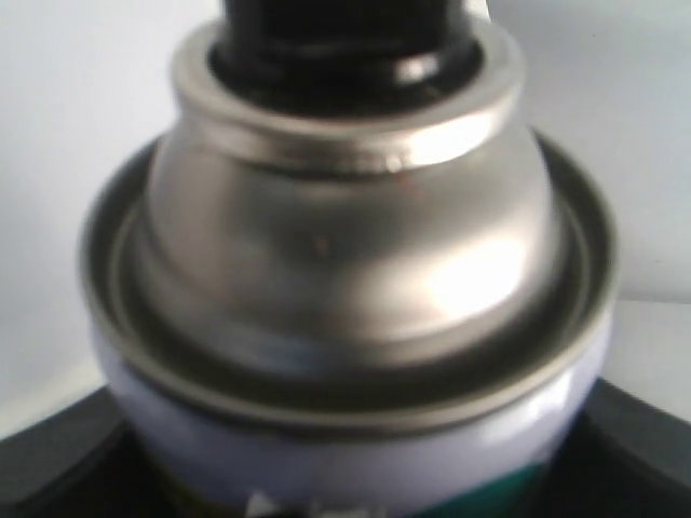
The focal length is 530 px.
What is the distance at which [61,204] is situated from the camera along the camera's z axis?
180mm

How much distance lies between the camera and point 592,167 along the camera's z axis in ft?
1.917

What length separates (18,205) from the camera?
0.171 metres

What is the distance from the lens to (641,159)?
55.7 cm

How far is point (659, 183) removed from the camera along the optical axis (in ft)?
1.824

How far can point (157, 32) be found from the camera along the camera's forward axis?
217 millimetres

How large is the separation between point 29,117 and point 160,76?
55mm

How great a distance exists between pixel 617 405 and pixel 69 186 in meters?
0.175

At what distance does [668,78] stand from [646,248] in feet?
0.586

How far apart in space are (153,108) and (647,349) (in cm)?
59.8

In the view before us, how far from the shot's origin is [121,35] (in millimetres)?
204

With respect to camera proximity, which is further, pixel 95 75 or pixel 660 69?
pixel 660 69

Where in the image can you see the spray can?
[346, 323]

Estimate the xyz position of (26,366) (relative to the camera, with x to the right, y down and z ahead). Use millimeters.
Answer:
(-100, 41, 169)

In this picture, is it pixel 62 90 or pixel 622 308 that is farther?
pixel 622 308

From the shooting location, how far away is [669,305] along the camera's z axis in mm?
592

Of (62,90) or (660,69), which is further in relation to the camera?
(660,69)

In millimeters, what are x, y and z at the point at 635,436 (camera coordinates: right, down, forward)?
(37, 26, 69)
